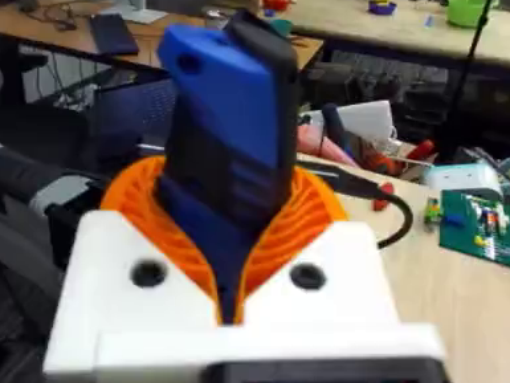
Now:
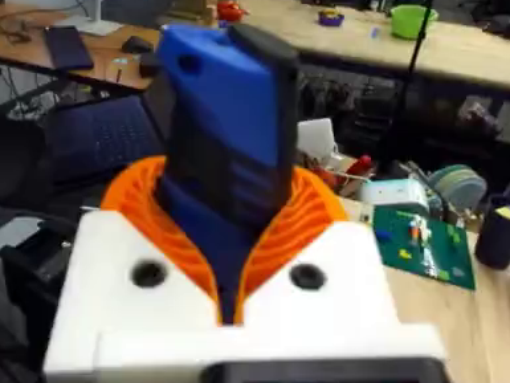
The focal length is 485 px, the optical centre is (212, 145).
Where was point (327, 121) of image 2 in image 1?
[385, 104]
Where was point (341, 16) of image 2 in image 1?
[393, 4]
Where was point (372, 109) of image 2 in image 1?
[423, 102]
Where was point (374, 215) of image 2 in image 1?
[442, 200]
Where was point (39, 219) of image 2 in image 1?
[87, 178]
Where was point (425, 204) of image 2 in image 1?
[499, 191]
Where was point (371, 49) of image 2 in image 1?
[425, 38]
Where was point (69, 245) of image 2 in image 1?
hidden
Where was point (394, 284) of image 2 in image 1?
[469, 272]
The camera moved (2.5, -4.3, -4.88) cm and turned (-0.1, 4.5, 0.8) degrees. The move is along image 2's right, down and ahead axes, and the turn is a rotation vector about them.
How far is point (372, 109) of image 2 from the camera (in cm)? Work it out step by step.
Same point in image 1: (423, 102)
Lens distortion: small
Without the rotation = (423, 102) rotated by (0.1, -4.5, -0.8) degrees = (379, 100)
Shift in y = 100 − 109 = -9 px, too small to triangulate
Depth ≈ 276.3 cm
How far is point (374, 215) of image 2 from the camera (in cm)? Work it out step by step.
Same point in image 1: (442, 200)
Lens distortion: small
Without the rotation = (442, 200) rotated by (0.1, -4.5, -0.8) degrees = (398, 194)
Shift in x = 398 − 374 = 24 px
Pixels from centre = 398 − 212 = 186 px
Depth = (focal length × move right − pixels from centre × move ahead) / shift = (485 × 2.5 − 186 × (-4.88)) / 24 = (1212.5 − (-907.68)) / 24 = 2120.18 / 24 = 88.3 cm
